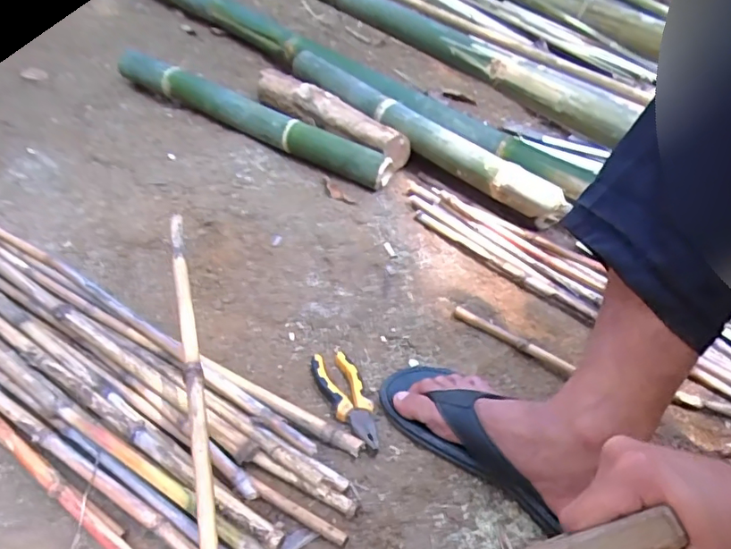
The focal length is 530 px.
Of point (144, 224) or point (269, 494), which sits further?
point (144, 224)

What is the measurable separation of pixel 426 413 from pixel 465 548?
0.128 metres

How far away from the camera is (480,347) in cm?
70.4

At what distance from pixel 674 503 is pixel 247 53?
1.488m

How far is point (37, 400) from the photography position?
0.519m

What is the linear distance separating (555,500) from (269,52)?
1.375 metres

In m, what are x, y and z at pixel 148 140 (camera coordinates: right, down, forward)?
(-0.392, -0.242, 0.963)

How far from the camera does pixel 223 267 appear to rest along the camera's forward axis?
0.763 m

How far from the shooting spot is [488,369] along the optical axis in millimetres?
672

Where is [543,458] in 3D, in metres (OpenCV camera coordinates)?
(0.159, 0.164, 0.475)

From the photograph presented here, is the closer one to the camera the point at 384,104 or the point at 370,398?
the point at 370,398

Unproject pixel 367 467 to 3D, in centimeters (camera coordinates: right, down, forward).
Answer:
(0.2, 19.2, 53.2)

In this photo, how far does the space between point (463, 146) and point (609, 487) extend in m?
0.756

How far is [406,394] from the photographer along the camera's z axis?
58.2cm

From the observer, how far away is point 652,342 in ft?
1.448

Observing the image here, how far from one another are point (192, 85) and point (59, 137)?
0.271 m

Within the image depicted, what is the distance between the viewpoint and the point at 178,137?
1.012 meters

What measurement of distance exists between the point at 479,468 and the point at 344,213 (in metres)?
0.487

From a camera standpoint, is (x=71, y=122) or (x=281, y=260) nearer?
(x=281, y=260)

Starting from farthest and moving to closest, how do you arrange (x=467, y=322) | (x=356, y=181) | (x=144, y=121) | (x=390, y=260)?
(x=144, y=121) > (x=356, y=181) > (x=390, y=260) > (x=467, y=322)

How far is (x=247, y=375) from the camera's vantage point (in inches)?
24.94

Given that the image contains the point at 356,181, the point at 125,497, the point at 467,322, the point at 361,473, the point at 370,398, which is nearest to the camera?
the point at 125,497

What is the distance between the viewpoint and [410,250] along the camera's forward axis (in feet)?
2.790
